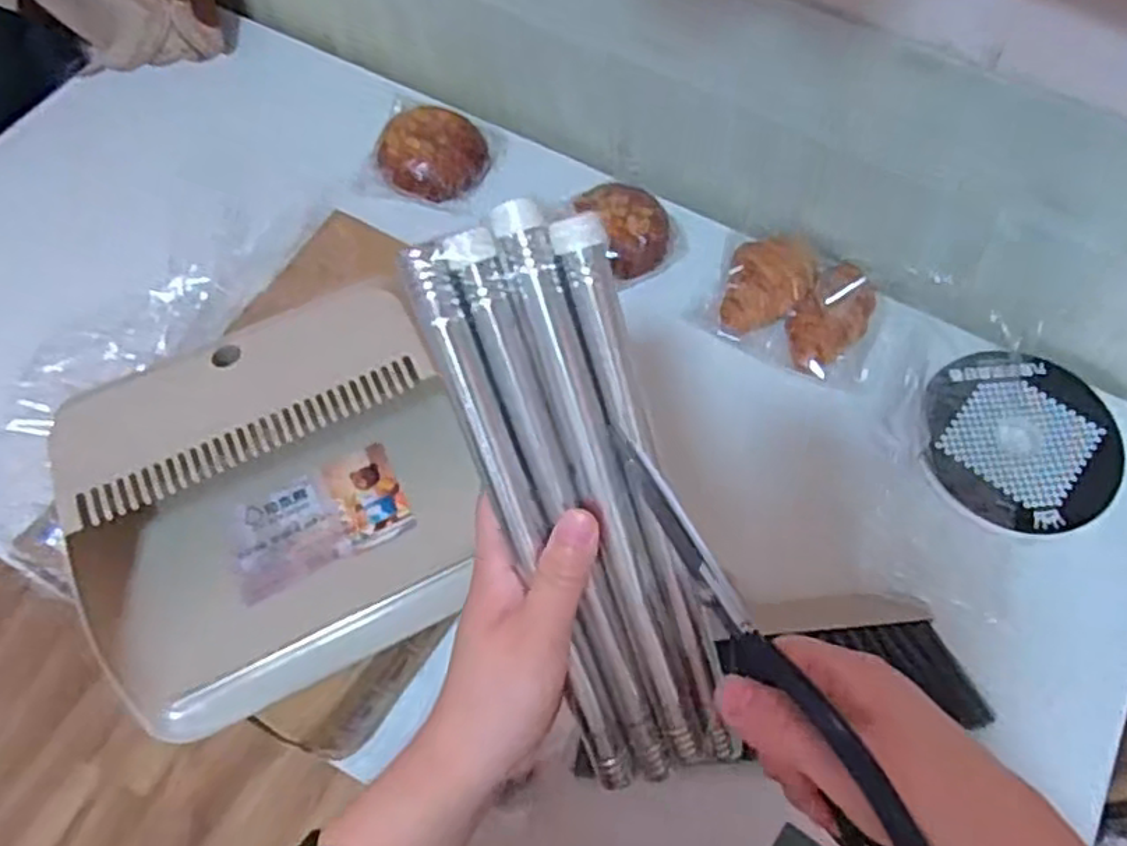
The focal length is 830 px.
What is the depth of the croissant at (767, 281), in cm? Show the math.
Edges: (766, 237), (766, 328)
Physical span ~ 8.6 cm
Apparent span = 328 - 237 = 91 px
Distance = focal length * physical span / apparent span = 830 * 8.6 / 91 = 78.4 cm
